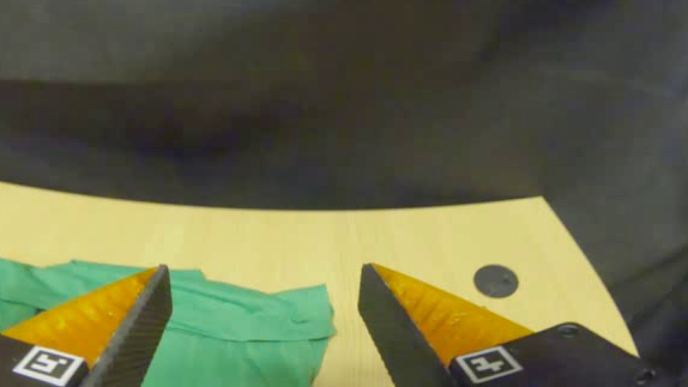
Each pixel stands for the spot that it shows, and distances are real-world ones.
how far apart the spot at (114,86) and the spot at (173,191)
Approx. 185 mm
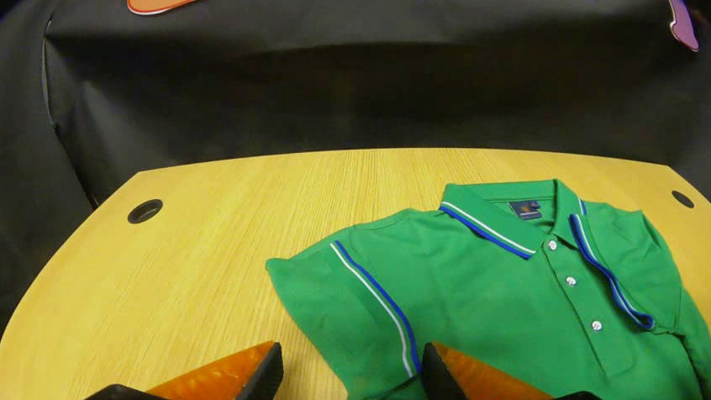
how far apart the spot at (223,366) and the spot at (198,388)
Approx. 22 mm
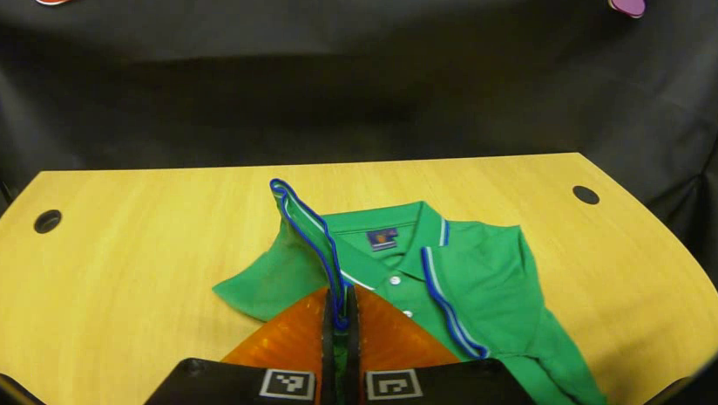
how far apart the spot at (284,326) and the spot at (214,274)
Approx. 154 mm
